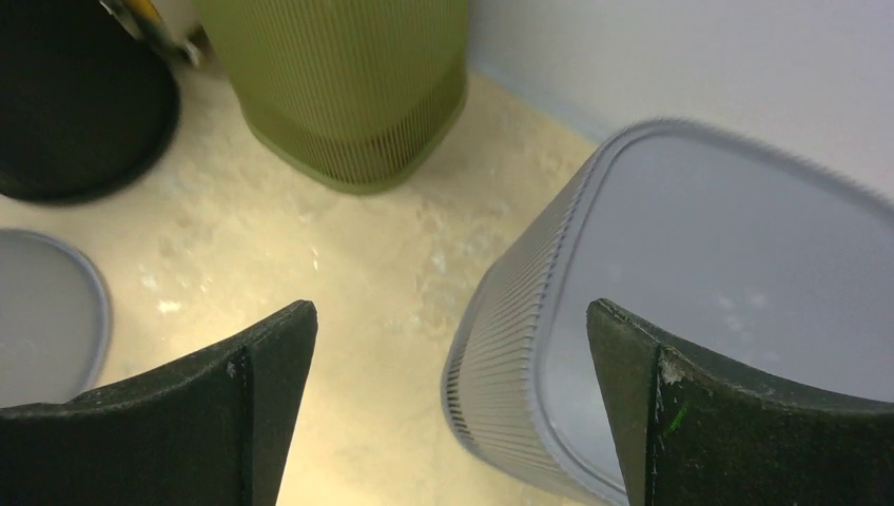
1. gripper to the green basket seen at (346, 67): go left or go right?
left
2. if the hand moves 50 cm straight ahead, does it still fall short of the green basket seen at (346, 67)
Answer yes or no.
no
